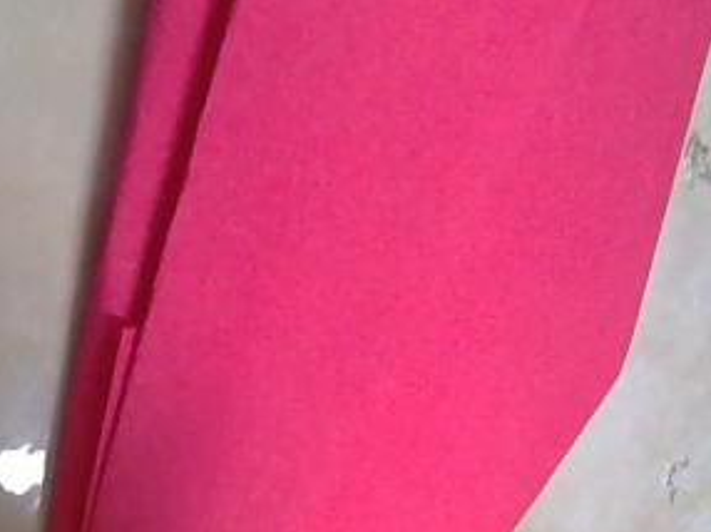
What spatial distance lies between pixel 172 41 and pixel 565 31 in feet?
0.165

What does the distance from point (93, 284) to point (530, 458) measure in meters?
0.073

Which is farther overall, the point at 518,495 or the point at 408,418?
the point at 518,495

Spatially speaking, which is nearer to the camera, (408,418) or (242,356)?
(242,356)

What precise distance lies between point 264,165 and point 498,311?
42 mm

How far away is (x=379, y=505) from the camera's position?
0.333 feet

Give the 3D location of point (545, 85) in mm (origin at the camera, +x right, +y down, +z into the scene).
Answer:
(19, -18, 107)

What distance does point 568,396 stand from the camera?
130mm

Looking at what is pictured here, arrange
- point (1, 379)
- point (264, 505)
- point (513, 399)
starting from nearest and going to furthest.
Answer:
point (1, 379) → point (264, 505) → point (513, 399)

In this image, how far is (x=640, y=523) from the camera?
16.4cm

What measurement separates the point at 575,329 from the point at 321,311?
0.049 m

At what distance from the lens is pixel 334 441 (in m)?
0.093

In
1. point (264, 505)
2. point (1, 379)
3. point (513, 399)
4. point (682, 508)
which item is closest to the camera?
point (1, 379)

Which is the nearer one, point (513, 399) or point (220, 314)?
point (220, 314)

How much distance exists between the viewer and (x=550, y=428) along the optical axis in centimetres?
12.8

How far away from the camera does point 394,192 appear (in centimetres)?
9.1

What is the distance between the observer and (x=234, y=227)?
77 mm

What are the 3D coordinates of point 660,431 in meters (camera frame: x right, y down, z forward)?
(0.047, 0.026, 0.161)

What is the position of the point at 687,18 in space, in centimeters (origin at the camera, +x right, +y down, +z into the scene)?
(3.8, -2.8, 12.9)

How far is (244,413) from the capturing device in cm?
8.2

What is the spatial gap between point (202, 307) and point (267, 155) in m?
0.013

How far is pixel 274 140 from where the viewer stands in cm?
7.8
